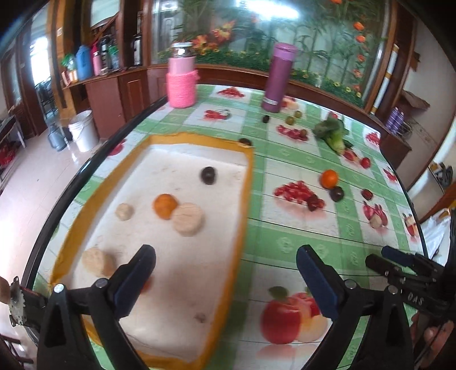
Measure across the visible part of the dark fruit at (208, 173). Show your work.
Actual size ≈ 2.7 cm
Opposite edges: (208, 166), (208, 184)
Size in pixels = 184 − 166 = 18 px
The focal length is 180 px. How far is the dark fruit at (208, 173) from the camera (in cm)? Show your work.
Distance = focal length × actual size ÷ size in pixels = 180 × 2.7 ÷ 18 = 27.0 cm
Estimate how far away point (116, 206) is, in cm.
21.5
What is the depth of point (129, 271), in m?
0.07
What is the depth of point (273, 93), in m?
0.42
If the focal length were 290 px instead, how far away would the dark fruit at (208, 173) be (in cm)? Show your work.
Distance = focal length × actual size ÷ size in pixels = 290 × 2.7 ÷ 18 = 43.5 cm
